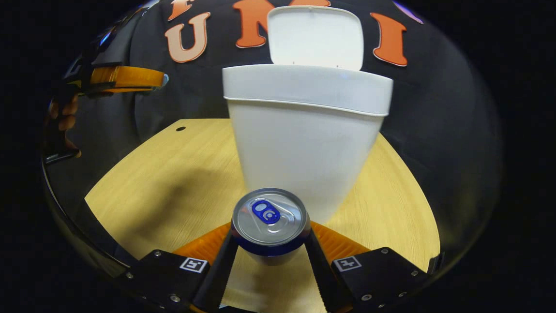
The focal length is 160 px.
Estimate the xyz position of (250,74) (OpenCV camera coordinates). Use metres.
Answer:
(-0.028, -0.106, 0.156)

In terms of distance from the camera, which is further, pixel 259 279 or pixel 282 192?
pixel 259 279

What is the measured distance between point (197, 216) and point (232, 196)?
0.101m

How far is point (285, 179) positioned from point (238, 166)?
24.5 centimetres

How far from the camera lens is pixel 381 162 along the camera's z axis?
17.72 inches

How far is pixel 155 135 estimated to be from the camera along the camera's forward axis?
2.126 feet

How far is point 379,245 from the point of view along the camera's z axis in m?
0.226

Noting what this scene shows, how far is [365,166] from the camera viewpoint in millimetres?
438

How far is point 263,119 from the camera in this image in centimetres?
18.9

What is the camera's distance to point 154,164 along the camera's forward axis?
1.446 ft

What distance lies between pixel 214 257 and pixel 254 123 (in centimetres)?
17.2

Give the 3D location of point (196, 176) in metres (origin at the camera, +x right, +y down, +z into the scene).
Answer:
(-0.229, 0.059, 0.403)

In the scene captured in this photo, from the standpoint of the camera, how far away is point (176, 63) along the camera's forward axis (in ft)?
1.744

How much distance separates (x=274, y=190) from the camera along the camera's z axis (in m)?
0.130

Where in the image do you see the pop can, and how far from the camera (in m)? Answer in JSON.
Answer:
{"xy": [271, 218], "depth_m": 0.109}

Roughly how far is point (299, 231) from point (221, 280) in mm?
69

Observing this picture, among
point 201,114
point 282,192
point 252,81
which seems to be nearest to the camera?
point 282,192

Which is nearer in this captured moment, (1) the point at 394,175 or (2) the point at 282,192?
(2) the point at 282,192

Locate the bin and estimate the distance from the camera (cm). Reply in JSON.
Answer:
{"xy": [304, 139], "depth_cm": 18.5}
